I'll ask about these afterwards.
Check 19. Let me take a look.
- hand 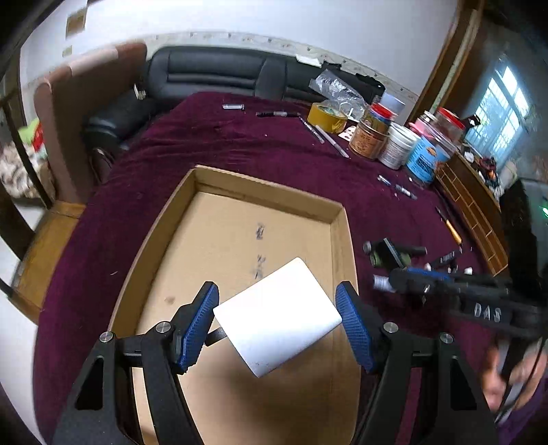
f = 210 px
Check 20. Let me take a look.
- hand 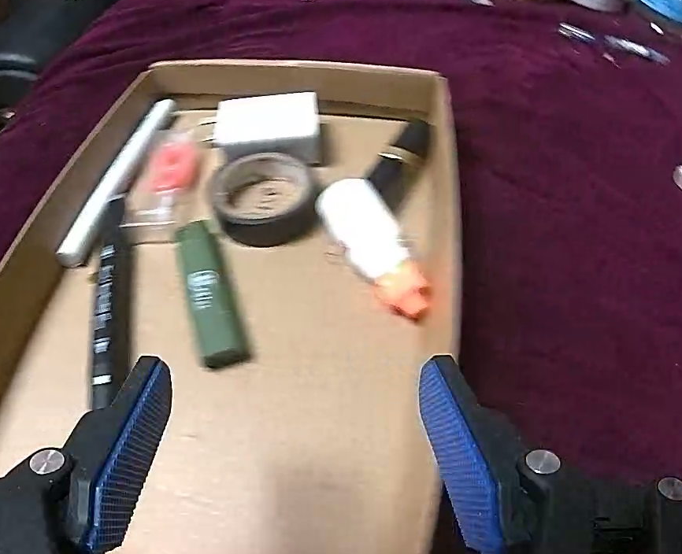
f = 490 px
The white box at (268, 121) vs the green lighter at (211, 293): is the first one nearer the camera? nope
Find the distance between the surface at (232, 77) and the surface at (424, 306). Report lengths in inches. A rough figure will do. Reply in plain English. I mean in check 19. They're about 57 inches apart.
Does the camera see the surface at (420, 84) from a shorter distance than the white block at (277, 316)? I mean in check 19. nope
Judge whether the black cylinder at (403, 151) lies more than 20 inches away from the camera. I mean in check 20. nope
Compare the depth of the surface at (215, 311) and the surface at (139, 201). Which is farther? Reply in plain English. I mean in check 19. Probably the surface at (139, 201).
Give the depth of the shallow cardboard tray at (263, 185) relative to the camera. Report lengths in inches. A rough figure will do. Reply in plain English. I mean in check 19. Approximately 10 inches.
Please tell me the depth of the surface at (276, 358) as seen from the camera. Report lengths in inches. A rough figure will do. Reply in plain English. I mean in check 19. Maybe 3 inches.
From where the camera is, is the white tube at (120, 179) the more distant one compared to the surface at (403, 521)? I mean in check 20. yep
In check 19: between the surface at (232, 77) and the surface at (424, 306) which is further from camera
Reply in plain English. The surface at (232, 77).
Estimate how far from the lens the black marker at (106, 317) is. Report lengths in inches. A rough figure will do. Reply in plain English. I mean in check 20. Its depth is about 8 inches.
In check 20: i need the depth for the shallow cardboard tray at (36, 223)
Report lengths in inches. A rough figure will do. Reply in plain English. It's 8 inches away.
